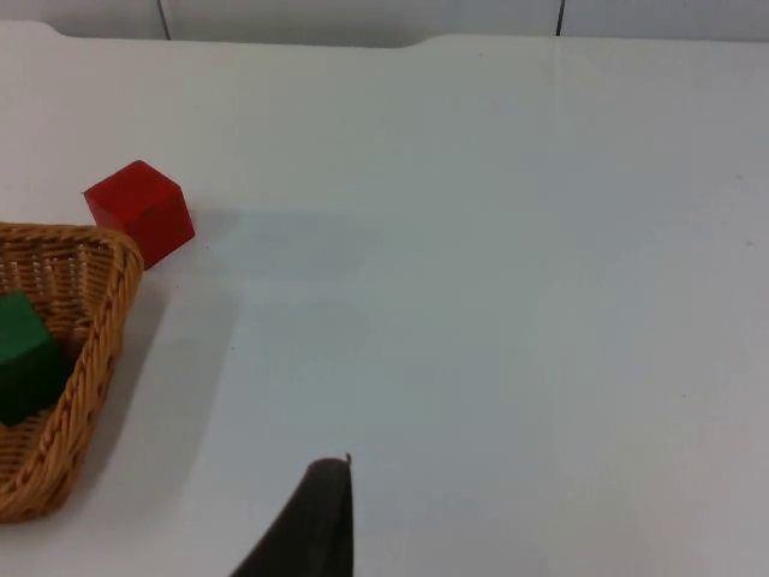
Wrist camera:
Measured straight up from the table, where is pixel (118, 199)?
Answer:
Its height is 49 millimetres.
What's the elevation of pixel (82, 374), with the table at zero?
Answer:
Its height is 64 millimetres.
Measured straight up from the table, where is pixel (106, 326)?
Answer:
It's 67 millimetres up.
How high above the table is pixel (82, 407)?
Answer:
Its height is 63 millimetres.
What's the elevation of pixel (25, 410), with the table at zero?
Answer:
Its height is 18 millimetres.
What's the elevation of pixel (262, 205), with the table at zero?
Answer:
It's 0 millimetres up.
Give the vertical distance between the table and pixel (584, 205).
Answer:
Its height is 0 millimetres.
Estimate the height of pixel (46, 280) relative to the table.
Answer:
Its height is 34 millimetres.
